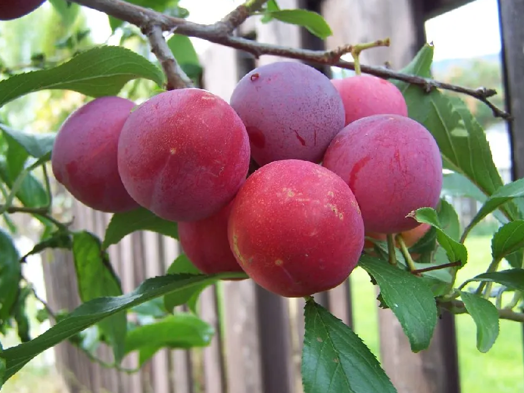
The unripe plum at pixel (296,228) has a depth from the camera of 0.226 meters.
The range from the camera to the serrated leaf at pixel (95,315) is 0.252 meters.
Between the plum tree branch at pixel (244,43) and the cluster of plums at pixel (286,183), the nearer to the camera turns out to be the cluster of plums.
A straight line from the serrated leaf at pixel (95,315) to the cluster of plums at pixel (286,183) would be 0.072 meters long.
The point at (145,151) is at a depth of 0.235 meters.
